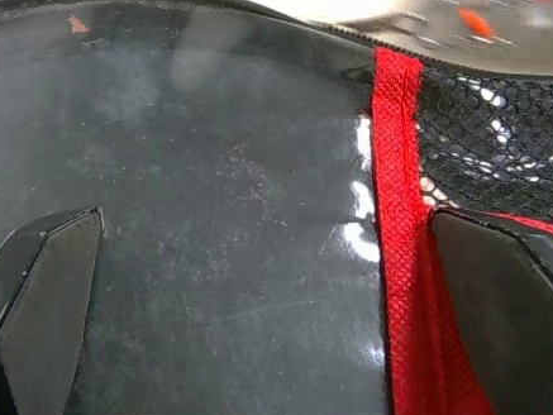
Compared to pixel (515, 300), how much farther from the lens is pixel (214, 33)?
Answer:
~1.7 inches
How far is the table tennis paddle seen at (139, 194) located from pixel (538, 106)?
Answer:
~3.7 inches
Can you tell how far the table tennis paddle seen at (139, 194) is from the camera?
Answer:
~4.3 inches
